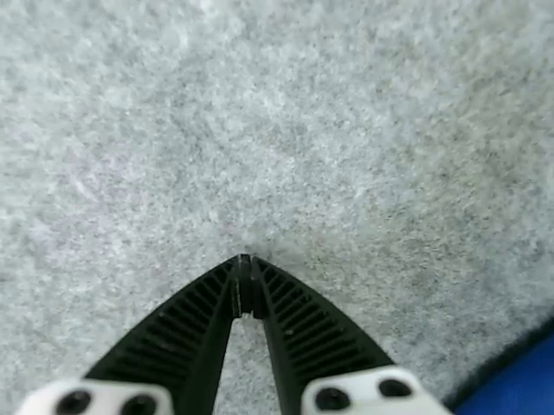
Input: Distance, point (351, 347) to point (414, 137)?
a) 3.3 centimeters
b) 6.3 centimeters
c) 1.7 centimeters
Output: b
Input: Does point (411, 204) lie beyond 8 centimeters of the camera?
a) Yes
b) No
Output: a
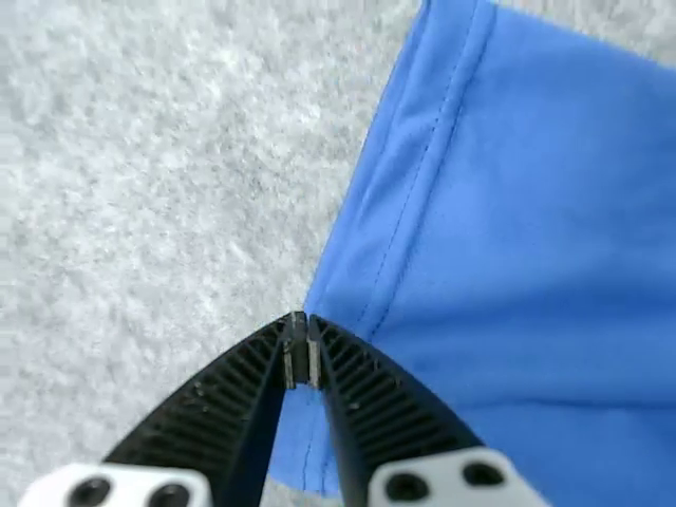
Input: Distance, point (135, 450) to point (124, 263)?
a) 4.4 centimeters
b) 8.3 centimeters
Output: b
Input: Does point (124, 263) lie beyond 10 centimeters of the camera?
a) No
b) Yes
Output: b
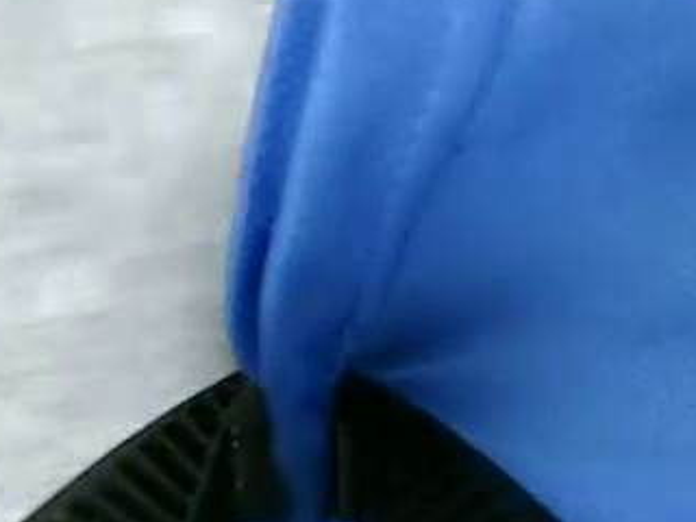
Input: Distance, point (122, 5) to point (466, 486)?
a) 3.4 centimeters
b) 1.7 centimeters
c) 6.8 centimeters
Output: c
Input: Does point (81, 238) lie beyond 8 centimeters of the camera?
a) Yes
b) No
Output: a
